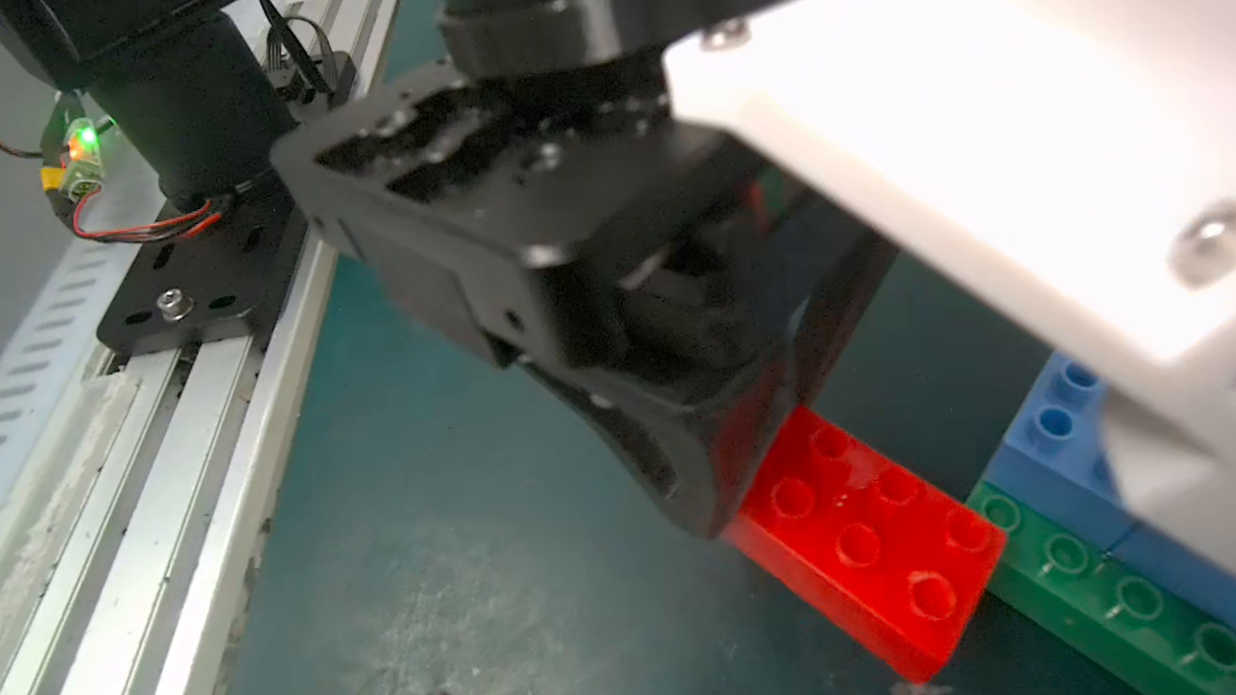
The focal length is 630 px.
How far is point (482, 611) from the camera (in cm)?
18.8
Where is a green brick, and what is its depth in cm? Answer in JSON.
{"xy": [1173, 653], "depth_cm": 14.9}
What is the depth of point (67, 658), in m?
0.192
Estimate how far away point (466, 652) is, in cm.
18.2
